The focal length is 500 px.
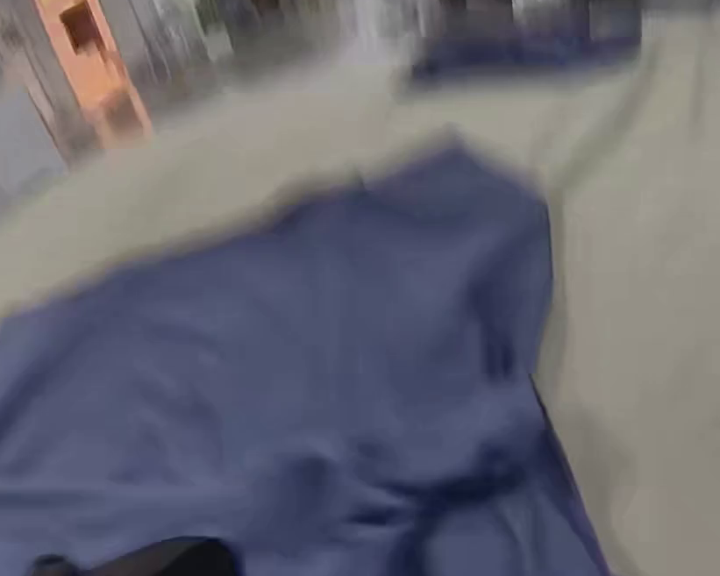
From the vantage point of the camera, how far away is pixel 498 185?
36.3 centimetres

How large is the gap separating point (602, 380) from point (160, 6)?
7.540m

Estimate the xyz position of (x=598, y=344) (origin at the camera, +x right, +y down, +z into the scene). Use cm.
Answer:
(12.5, 3.0, 24.2)

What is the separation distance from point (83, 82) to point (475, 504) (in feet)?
26.463

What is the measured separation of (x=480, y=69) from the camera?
0.626 metres

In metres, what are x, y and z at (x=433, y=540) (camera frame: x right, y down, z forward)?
(0.025, 0.101, 0.183)

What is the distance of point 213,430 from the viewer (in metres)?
0.279

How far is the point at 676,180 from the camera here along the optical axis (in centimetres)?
32.7

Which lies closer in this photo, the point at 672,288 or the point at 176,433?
the point at 672,288

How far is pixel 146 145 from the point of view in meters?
0.934

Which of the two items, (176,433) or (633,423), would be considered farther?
(176,433)

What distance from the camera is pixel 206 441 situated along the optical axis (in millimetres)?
274

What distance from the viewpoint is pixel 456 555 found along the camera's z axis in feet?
0.573

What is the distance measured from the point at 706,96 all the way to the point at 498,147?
24.8cm

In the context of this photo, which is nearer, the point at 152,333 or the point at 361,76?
the point at 152,333

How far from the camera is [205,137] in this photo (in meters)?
0.804

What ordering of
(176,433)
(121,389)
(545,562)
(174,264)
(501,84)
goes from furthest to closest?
(501,84)
(174,264)
(121,389)
(176,433)
(545,562)

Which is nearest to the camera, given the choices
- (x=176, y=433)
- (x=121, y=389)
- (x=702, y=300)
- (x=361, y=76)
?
(x=702, y=300)

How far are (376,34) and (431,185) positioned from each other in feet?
11.399

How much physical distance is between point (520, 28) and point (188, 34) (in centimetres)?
665.0

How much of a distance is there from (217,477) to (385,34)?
11.861 feet

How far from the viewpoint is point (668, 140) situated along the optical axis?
37.3 cm

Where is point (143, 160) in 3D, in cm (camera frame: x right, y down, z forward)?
(-39.4, -22.3, 84.1)
